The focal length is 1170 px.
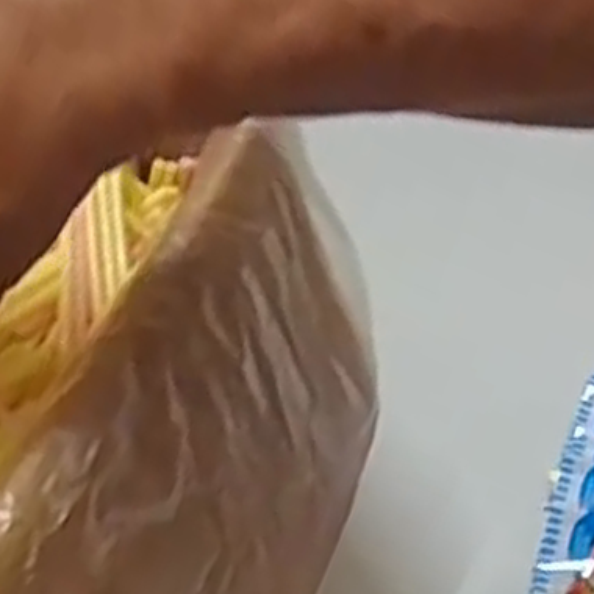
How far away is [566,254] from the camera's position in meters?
0.597

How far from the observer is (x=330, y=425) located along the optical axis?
1.237ft

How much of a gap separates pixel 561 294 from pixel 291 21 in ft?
1.320

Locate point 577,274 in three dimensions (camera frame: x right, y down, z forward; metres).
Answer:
(0.145, -0.012, 0.602)

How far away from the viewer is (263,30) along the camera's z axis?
0.765 feet

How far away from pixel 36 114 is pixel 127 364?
80 millimetres

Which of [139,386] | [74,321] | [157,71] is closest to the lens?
[157,71]

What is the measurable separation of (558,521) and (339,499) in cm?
14.8

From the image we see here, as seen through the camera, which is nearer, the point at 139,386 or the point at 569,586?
the point at 139,386

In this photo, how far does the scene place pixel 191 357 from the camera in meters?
0.302

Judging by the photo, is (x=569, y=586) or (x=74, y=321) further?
(x=569, y=586)

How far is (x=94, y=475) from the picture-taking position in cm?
27.2

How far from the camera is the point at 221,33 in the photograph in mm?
230

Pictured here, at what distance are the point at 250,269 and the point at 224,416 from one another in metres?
0.042

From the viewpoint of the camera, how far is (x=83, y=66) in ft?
0.741

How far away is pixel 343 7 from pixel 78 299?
131 millimetres

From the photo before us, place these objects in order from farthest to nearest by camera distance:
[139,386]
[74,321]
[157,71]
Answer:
[74,321] → [139,386] → [157,71]

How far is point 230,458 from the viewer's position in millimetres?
318

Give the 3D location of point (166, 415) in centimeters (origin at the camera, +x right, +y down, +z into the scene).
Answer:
(-3.2, 2.9, 29.4)

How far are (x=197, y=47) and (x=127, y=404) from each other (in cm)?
9.6

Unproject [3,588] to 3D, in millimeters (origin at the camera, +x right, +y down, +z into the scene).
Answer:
(-61, 61, 249)

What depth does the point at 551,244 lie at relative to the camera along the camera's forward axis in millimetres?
597
